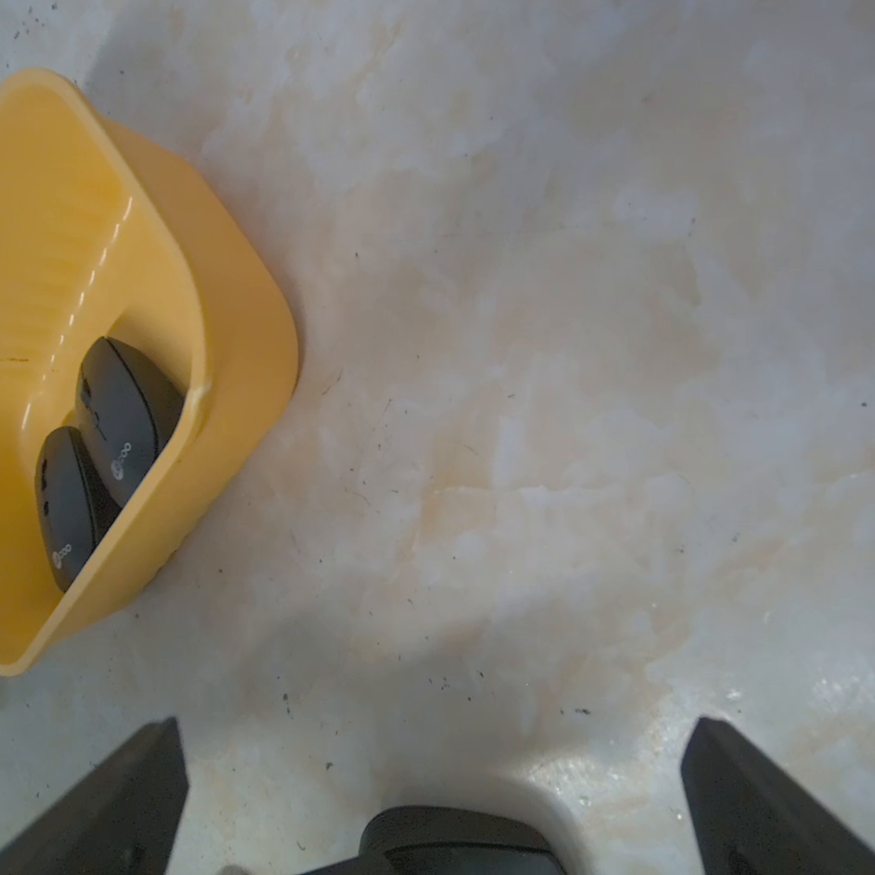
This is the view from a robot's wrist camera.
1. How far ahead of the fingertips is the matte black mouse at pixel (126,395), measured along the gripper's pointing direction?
16.2cm
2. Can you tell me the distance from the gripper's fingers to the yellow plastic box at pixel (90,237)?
28.8cm
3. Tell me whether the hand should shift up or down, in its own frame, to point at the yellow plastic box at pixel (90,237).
up
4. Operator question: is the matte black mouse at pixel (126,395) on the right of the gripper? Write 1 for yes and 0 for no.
0
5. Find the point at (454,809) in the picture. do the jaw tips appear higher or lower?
higher
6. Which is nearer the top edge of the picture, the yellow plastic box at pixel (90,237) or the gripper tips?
the yellow plastic box at pixel (90,237)
